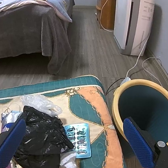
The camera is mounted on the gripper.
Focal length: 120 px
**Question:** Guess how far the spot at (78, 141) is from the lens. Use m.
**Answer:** 0.279

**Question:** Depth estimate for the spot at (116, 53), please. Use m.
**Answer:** 1.037

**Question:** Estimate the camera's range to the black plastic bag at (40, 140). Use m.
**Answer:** 0.209

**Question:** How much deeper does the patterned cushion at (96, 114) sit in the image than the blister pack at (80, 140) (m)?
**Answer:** 0.061

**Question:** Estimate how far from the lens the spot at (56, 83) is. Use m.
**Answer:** 0.421

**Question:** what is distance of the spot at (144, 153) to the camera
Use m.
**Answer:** 0.066

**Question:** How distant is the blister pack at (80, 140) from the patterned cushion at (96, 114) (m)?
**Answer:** 0.091

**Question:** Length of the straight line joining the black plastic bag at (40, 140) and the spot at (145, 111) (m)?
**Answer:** 0.433

